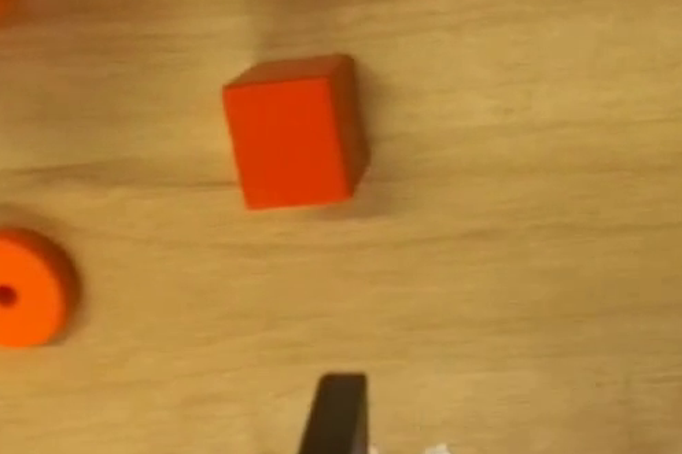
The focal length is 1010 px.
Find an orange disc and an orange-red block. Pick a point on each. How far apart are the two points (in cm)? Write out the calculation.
Orange disc: at (11, 273), depth ≈ 29.6 cm
Orange-red block: at (292, 95), depth ≈ 24.4 cm
Gap in the image plane ≈ 10.0 cm
Depth gap = 29.6 - 24.4 = 5.2 cm
Distance = √(gap in the image plane² + depth gap²) = √(10.0² + 5.2²) = 11.3 cm
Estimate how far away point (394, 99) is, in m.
0.28
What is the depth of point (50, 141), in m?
0.29
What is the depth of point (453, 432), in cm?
31.7
